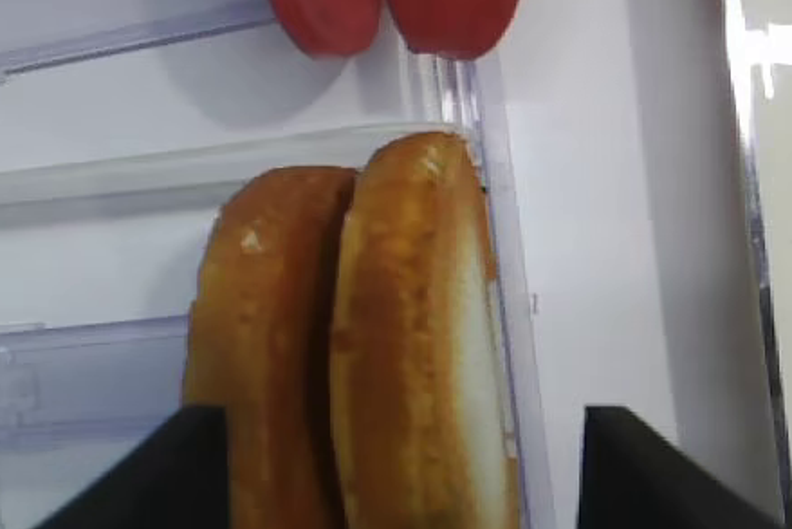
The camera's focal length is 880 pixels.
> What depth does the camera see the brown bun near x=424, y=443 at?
The z-distance from the camera to the brown bun near x=424, y=443 is 5 inches.
